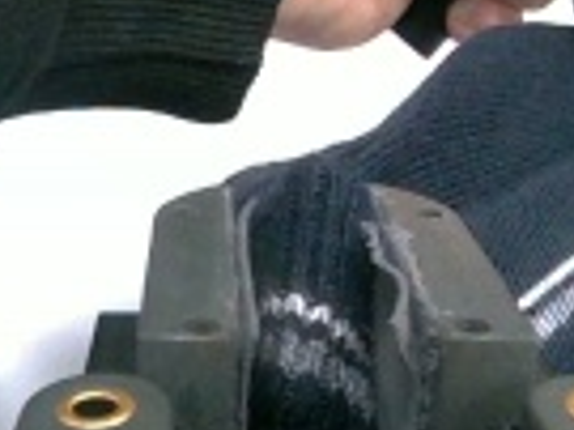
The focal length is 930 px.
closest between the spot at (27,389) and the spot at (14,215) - the spot at (27,389)
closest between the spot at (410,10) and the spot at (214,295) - the spot at (214,295)
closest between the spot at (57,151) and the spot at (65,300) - the spot at (65,300)
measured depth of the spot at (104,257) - 0.285m
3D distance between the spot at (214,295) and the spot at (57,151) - 0.240m
